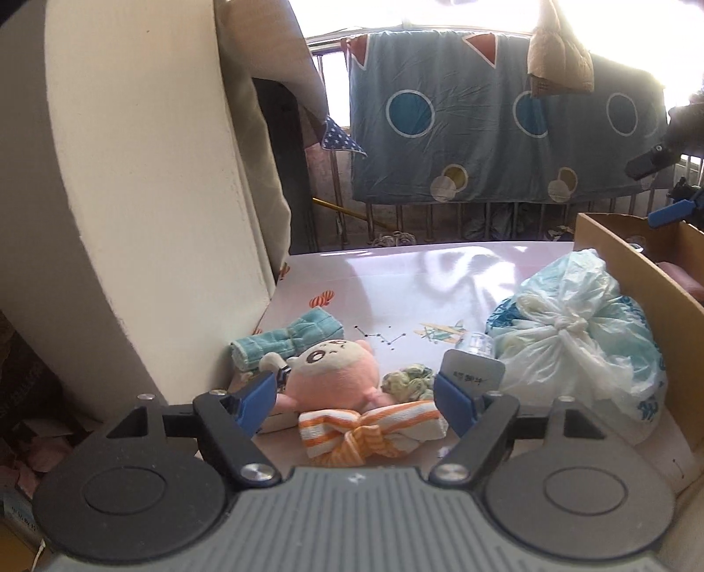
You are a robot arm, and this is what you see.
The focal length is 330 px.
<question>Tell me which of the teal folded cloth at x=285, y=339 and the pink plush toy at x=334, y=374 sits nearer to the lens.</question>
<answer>The pink plush toy</answer>
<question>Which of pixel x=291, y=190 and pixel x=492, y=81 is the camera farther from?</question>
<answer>Pixel x=492, y=81</answer>
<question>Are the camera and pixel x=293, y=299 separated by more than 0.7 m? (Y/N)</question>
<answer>N</answer>
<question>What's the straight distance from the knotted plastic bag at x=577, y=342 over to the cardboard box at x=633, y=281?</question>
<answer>0.156 m</answer>
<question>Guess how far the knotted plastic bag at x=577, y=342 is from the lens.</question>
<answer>0.249 m</answer>
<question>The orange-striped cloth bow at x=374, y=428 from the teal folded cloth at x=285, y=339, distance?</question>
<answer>0.201 m</answer>
